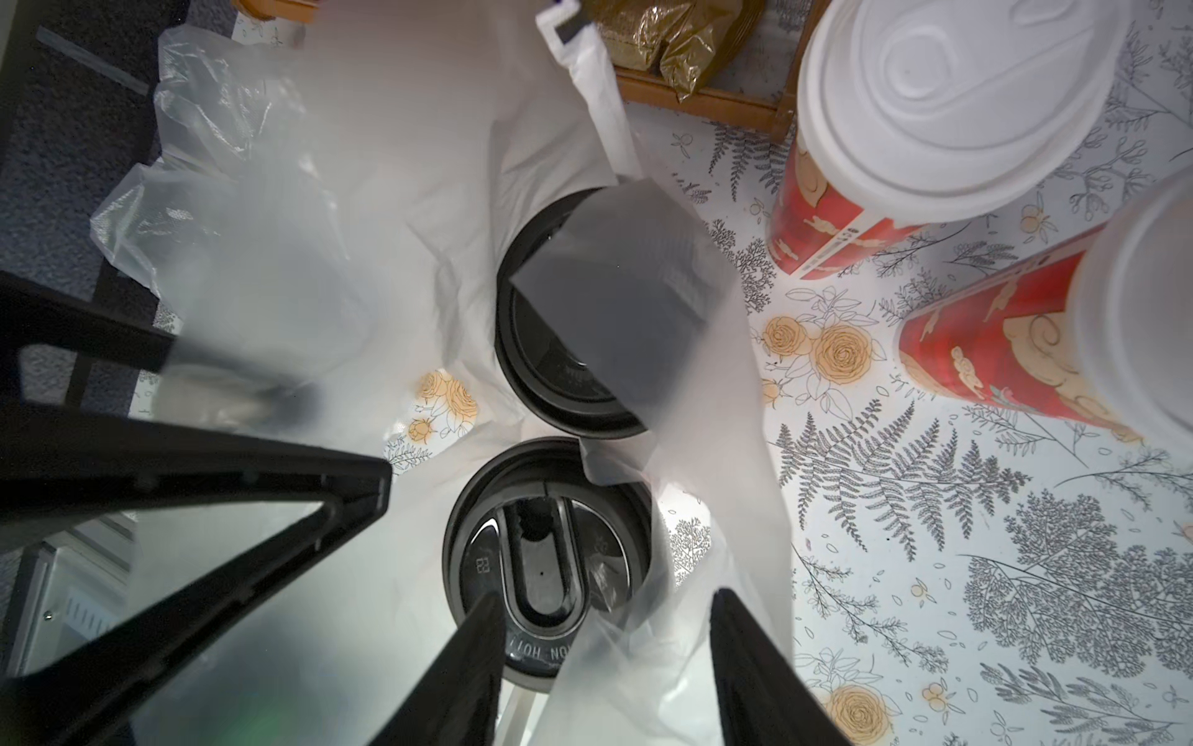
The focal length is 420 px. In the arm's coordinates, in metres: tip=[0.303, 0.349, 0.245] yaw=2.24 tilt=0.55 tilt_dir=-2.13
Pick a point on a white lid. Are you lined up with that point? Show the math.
White lid: pixel (954, 94)
Spot straight below the gripper: (637, 531)
Error right in the image ≈ 0.099 m
Error up in the image ≈ 0.133 m
Image right, in the arm's axes = (cos(yaw), sin(yaw)) = (cos(2.24), sin(2.24)) = (-0.620, 0.784)
Image up, in the arm's axes = (-sin(yaw), cos(yaw)) = (-0.784, -0.620)
Move = error right × image right + error up × image up = 0.099 × (-0.620, 0.784) + 0.133 × (-0.784, -0.620) = (-0.166, -0.005) m
Target = tip + move = (0.303, 0.349) + (-0.166, -0.005) = (0.137, 0.344) m
Distance to move = √((-0.166)² + (-0.005)²) = 0.166 m
Lined up (within 0.02 m)? 0.166 ≥ 0.02, so no
